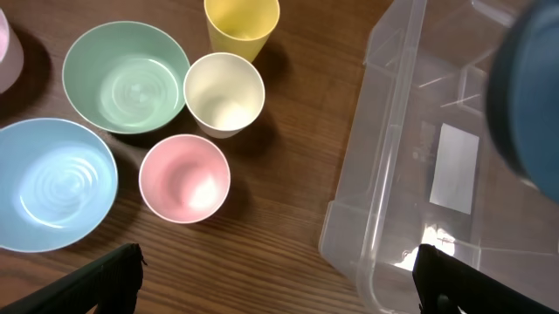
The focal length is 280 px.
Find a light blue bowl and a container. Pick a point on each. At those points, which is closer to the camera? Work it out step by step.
Light blue bowl: at (58, 177), depth ≈ 29.2 cm
Container: at (435, 37), depth ≈ 40.9 cm
Depths: 29.2 < 40.9
Closer to the camera: light blue bowl
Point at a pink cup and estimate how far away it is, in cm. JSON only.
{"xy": [185, 174], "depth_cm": 31.8}
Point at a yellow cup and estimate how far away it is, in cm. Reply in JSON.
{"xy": [243, 20], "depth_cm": 34.8}
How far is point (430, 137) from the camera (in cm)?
41.3
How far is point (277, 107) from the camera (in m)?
0.366
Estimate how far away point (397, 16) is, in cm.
32.6
